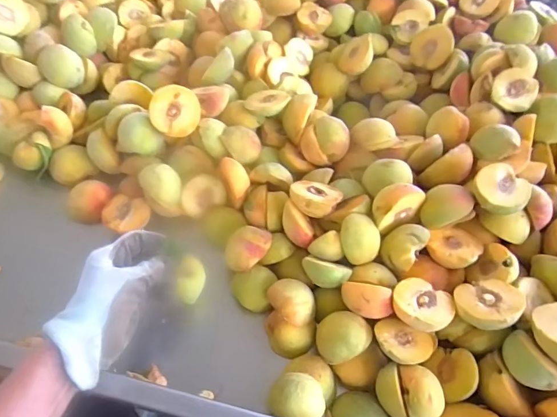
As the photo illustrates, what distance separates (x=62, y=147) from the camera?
1.891 ft

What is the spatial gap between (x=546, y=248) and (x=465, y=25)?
0.43m

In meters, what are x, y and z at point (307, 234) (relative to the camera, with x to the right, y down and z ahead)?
(0.034, 0.031, 0.480)

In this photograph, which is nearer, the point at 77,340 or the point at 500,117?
the point at 77,340

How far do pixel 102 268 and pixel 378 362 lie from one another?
0.29 metres

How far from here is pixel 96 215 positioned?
0.52m

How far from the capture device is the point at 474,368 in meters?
0.41

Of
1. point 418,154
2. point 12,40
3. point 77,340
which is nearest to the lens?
point 77,340

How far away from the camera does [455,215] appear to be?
47.0cm

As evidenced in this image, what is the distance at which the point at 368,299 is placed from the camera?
42.3 cm

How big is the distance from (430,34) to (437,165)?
26.8cm

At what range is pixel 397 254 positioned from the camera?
46.4 centimetres

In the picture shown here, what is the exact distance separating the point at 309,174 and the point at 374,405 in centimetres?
28.8

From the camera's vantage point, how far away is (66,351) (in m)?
0.32

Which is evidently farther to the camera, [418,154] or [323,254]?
[418,154]

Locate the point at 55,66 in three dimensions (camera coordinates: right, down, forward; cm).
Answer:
(-34.2, -21.7, 63.5)

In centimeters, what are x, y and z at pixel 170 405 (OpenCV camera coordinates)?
(-9.9, 18.1, 36.5)

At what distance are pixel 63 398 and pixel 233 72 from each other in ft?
1.61

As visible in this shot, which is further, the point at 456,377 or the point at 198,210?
the point at 198,210

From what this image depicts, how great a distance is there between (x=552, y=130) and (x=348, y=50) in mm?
323

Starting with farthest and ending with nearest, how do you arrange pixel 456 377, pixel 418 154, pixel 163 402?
pixel 418 154, pixel 456 377, pixel 163 402

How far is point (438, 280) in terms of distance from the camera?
460 millimetres

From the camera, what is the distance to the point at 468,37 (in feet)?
2.35
